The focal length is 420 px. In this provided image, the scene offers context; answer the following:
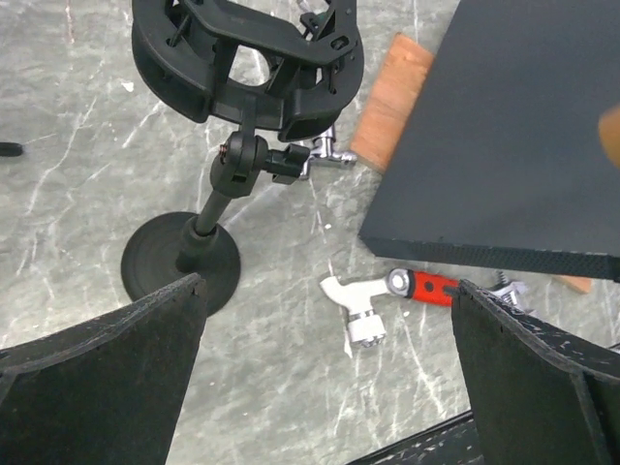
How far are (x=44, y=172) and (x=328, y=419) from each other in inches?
14.48

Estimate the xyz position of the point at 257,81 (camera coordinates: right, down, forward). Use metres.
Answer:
(-0.062, -0.180, 0.507)

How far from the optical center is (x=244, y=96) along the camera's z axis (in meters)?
0.188

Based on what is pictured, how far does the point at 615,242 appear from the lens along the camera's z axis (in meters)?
0.300

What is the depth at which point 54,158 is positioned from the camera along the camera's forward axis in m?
0.412

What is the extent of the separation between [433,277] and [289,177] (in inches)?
13.49

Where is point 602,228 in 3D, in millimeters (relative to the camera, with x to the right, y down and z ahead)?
(233, -4, 312)

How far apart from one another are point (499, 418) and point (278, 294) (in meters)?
0.365

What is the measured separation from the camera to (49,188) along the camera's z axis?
0.404 m

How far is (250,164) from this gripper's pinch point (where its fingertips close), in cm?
6.3

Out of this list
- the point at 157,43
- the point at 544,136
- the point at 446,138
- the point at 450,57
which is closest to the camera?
the point at 157,43

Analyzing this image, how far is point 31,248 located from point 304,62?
1.084 feet

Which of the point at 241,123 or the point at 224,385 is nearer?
the point at 241,123

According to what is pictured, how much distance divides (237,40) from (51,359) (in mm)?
136

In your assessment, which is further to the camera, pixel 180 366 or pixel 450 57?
pixel 450 57

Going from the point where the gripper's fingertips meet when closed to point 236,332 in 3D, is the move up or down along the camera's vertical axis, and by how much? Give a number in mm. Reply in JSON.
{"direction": "down", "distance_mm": 83}

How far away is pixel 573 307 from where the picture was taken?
603mm

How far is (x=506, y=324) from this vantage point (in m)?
0.096

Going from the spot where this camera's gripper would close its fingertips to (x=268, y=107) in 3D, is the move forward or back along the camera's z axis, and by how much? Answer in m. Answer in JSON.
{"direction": "forward", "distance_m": 0.043}

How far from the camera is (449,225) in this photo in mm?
401

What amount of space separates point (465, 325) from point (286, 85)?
135 mm

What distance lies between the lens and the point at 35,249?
15.28 inches

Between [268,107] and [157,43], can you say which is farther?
[268,107]

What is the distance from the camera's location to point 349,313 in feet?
1.515

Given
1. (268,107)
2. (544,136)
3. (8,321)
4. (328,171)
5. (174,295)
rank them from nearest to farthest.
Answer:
1. (174,295)
2. (268,107)
3. (8,321)
4. (544,136)
5. (328,171)

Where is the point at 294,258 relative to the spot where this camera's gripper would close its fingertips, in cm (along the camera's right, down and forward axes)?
(-2.2, 1.0, 32.0)

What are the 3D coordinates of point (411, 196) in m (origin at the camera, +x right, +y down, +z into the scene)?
(0.112, -0.040, 0.453)
